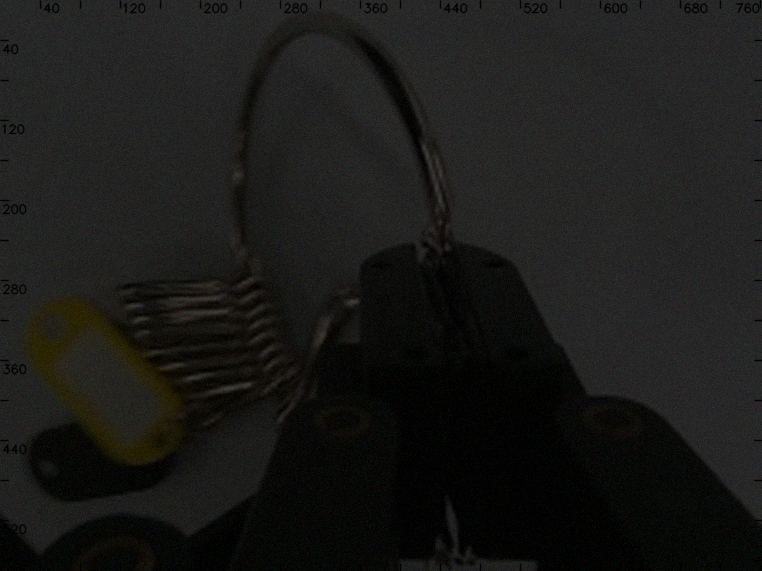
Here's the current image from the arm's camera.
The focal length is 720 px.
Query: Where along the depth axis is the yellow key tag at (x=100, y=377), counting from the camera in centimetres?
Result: 18.4 centimeters.
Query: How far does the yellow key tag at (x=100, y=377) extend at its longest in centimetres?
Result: 5.0 centimeters.
